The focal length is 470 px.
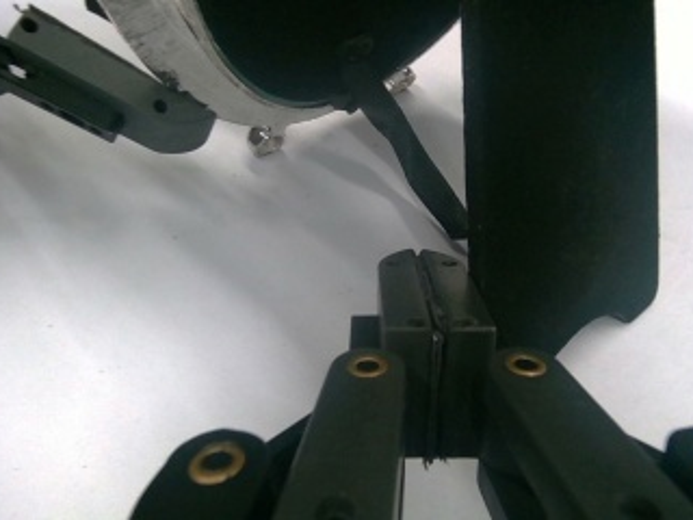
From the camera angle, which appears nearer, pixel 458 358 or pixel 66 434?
pixel 458 358

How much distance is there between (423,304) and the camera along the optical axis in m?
0.08

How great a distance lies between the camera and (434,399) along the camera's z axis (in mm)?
73

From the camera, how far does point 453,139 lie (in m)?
0.17

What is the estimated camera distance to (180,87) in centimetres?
11.0

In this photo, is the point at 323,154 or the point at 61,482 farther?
the point at 323,154

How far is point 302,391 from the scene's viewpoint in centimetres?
11.8

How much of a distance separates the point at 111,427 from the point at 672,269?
0.522 feet

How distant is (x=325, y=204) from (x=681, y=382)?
0.11m

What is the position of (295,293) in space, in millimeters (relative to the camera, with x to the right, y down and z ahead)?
(-14, 9, 133)

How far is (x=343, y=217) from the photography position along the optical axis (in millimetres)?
148

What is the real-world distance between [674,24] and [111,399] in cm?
26.8

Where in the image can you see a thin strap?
(412,141)

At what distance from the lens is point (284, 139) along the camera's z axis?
0.549ft

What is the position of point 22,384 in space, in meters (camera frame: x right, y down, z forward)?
(-0.079, 0.031, 0.120)

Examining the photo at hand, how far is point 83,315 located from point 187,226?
0.122 feet

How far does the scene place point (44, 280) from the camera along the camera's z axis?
137 mm

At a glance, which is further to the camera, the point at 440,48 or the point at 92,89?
the point at 440,48
